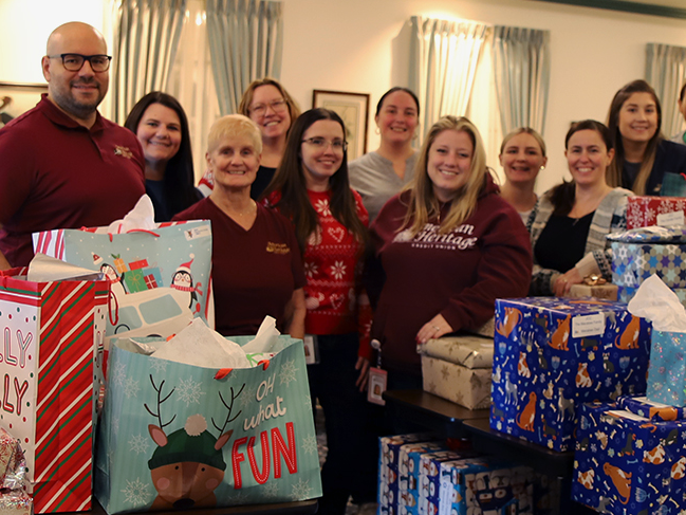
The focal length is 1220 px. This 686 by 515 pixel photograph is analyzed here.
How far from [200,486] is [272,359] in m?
0.26

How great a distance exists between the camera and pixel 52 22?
7.95 meters

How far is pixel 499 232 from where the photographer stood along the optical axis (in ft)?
12.3

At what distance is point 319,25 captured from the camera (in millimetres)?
8845

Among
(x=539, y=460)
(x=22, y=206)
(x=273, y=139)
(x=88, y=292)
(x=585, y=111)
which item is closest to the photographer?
(x=88, y=292)

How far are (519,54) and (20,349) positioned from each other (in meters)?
7.94

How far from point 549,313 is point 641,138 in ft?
5.84

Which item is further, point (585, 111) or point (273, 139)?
point (585, 111)

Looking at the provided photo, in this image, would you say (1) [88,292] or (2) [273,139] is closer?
(1) [88,292]

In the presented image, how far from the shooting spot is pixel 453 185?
3835 millimetres

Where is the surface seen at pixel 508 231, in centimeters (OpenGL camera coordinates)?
(52, 8, -375)

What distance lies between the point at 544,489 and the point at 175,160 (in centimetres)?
209

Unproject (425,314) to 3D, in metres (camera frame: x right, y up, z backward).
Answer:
(0.26, -0.18, -3.73)

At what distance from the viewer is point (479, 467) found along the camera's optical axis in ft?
10.6

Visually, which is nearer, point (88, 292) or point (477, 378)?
point (88, 292)

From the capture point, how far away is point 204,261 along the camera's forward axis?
2.52m

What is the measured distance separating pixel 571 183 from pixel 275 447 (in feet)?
7.95

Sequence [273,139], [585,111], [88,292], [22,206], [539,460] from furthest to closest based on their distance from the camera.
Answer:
[585,111]
[273,139]
[22,206]
[539,460]
[88,292]

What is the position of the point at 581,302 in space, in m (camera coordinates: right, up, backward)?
(0.63, -0.12, -3.18)

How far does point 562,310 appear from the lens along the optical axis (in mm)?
2974

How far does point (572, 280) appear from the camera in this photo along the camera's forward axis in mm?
3915

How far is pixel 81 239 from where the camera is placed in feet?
7.80

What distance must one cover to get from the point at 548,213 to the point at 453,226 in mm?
759
